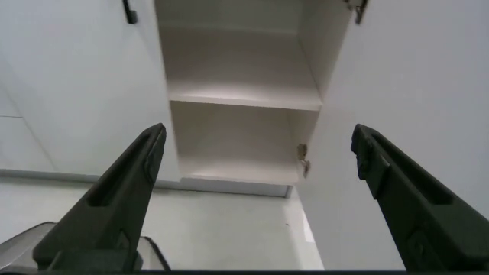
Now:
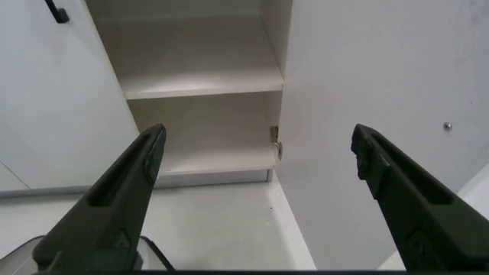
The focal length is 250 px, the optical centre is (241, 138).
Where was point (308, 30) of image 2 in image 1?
[359, 59]
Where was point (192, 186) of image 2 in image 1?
[210, 191]
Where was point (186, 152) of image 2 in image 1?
[211, 158]
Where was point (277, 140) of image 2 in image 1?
[305, 159]
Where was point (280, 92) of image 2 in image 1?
[317, 112]
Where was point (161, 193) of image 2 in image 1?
[179, 195]
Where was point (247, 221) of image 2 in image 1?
[262, 234]
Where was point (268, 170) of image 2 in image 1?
[288, 187]
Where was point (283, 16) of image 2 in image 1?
[331, 42]
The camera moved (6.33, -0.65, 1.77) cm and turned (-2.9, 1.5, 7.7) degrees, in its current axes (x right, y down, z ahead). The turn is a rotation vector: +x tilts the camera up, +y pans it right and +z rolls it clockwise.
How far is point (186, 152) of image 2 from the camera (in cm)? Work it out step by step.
Same point in image 1: (211, 158)
Lens distortion: small
Without the rotation = (211, 158) rotated by (2.9, -1.5, -7.7) degrees = (207, 150)
Parallax in x = 207 - 186 = 21 px
Pixels from centre = 207 - 241 = -34 px
Depth = (focal length · move right - pixels from centre · move ahead) / parallax = (250 · 6.33 - (-34) · 1.77) / 21 = (1582.5 - (-60.18)) / 21 = 1642.68 / 21 = 78.2 cm
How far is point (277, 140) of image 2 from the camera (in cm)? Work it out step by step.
Same point in image 1: (305, 159)
Lens distortion: small
Without the rotation = (305, 159) rotated by (2.9, -1.5, -7.7) degrees = (299, 138)
Parallax in x = 299 - 277 = 22 px
Pixels from centre = 299 - 241 = 58 px
Depth = (focal length · move right - pixels from centre · move ahead) / parallax = (250 · 6.33 - 58 · 1.77) / 22 = (1582.5 - 102.66) / 22 = 1479.84 / 22 = 67.3 cm
